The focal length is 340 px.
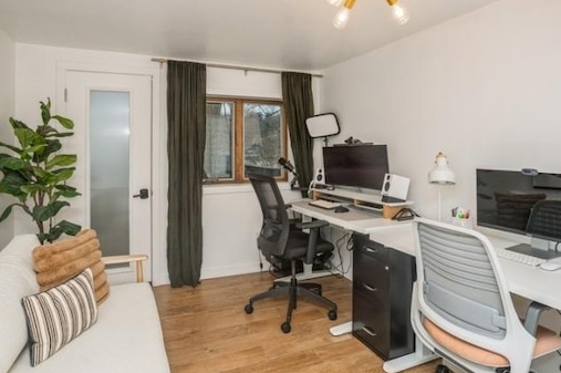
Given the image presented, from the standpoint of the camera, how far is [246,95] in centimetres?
382

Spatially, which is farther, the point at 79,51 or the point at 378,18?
the point at 79,51

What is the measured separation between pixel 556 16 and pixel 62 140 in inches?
151

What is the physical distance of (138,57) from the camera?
10.9 feet

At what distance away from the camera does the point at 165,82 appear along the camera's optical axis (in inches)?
135

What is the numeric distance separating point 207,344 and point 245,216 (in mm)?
1611

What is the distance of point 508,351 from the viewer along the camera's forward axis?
1457mm

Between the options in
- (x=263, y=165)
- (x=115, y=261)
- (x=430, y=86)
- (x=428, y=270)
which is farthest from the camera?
(x=263, y=165)

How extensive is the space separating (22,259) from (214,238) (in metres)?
2.09

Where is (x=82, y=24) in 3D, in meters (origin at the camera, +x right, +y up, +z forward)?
(-1.52, 1.24, 2.51)

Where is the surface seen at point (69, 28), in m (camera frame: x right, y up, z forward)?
(-1.66, 1.24, 2.58)

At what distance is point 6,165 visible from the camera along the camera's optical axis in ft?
7.78

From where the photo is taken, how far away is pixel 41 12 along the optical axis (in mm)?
2284

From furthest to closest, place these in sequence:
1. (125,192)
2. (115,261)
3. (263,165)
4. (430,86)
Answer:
(263,165)
(125,192)
(430,86)
(115,261)

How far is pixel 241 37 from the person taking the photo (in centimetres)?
282

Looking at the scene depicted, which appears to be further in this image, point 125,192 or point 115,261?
point 125,192

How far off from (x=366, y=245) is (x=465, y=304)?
3.07 ft

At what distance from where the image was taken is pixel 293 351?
2437 millimetres

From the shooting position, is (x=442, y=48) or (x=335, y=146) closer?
(x=442, y=48)

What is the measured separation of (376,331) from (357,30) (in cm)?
226

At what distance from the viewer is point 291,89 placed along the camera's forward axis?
13.0 feet

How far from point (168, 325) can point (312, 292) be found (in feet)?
3.97

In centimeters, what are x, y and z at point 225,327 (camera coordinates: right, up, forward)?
(-44, -111, 276)
